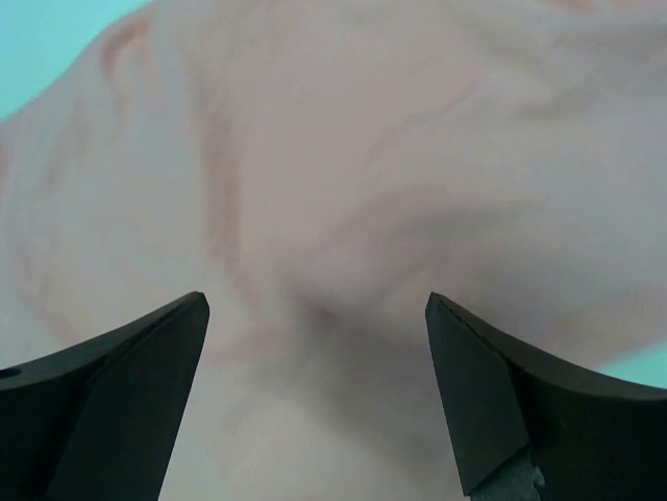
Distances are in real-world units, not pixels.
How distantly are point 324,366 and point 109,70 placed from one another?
0.810ft

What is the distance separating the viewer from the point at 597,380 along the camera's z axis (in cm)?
7.4

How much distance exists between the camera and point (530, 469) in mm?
73

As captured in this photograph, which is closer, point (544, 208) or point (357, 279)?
point (544, 208)

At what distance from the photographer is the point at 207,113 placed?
0.259m

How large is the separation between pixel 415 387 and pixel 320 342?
62 mm

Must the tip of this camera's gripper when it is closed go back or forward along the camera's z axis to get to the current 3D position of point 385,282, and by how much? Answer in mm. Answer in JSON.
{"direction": "forward", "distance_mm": 87}

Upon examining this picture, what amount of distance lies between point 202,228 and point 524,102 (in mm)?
202

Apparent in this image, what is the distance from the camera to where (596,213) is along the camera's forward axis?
202 mm

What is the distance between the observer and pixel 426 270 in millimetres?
229

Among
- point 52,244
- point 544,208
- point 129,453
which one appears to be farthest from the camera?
point 52,244

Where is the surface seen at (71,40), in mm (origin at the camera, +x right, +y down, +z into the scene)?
(-188, -155, 288)

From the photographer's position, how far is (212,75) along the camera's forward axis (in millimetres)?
257

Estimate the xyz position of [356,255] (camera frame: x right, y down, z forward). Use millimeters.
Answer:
(13, -1, 239)

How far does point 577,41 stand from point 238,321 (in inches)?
9.63

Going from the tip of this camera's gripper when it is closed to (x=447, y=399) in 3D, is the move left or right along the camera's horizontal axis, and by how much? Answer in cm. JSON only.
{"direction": "right", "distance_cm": 4.1}

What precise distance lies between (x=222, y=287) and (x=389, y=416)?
0.434ft

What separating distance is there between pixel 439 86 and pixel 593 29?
0.075 meters

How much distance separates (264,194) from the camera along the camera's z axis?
253 mm

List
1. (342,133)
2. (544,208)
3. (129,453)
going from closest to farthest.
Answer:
(129,453)
(544,208)
(342,133)

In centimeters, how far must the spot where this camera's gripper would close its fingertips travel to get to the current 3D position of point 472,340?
6.3

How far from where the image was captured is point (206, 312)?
0.152 m

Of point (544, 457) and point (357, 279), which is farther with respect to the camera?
point (357, 279)

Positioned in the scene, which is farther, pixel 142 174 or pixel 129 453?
pixel 142 174

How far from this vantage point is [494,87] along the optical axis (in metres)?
0.211

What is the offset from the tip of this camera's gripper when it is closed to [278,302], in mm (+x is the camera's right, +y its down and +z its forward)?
(-28, 12, 107)

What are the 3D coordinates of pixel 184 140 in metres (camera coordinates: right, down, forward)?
(-0.097, -0.076, 0.265)
